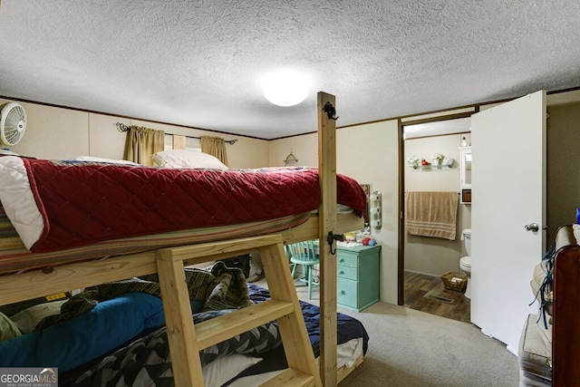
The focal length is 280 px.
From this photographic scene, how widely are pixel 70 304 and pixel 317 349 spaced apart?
4.64ft

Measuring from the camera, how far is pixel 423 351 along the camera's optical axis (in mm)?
2508

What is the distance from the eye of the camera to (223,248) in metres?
1.15

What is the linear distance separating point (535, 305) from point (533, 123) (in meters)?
1.50

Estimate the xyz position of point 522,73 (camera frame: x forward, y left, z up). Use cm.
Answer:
(220, -181, 93)

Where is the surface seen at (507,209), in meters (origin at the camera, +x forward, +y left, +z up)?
(2.54, -1.96, -0.15)

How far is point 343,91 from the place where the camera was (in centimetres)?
258

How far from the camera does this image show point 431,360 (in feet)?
7.77

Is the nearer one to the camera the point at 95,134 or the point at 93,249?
the point at 93,249

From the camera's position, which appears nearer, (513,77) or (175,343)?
(175,343)

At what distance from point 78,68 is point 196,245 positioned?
1816 millimetres

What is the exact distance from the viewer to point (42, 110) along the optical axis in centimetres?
275

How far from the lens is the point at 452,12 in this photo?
1.41 meters

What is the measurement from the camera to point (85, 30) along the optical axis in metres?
1.53

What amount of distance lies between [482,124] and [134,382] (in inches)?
133

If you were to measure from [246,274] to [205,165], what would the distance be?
181cm

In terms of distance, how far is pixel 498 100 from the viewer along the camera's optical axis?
2838 millimetres

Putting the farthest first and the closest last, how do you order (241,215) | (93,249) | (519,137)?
1. (519,137)
2. (241,215)
3. (93,249)

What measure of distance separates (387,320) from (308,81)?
2642 millimetres

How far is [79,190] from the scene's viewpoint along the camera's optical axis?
2.79ft

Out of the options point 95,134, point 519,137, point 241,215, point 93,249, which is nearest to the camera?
point 93,249

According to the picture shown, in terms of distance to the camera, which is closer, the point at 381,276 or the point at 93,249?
the point at 93,249

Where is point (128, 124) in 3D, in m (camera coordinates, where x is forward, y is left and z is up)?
(3.33, 1.91, 0.81)
